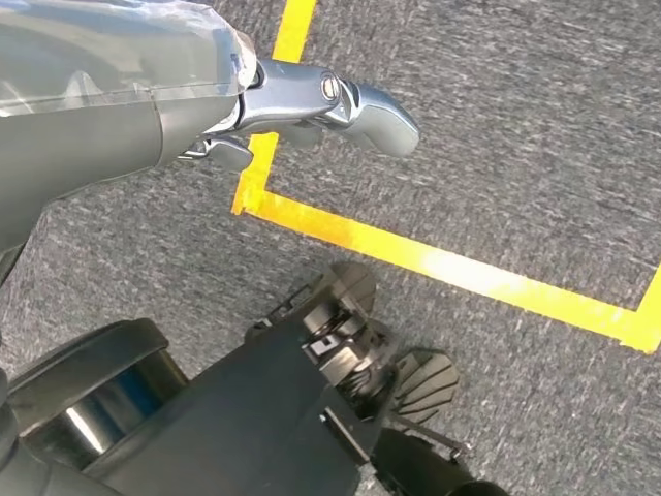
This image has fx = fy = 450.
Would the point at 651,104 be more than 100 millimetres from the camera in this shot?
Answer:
yes
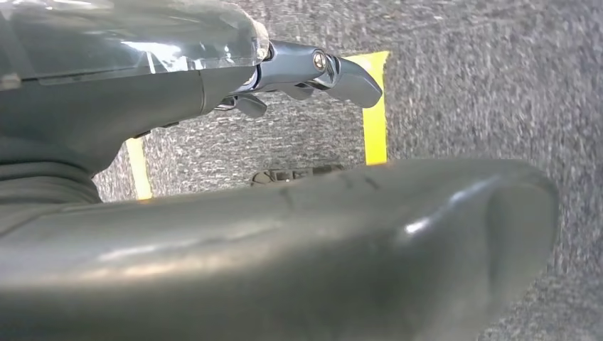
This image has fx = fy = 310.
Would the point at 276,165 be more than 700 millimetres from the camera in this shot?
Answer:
no
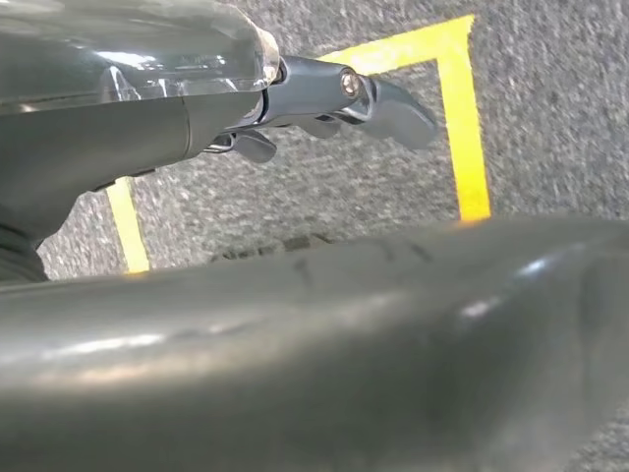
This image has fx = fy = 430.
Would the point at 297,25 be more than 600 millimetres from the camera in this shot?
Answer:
no
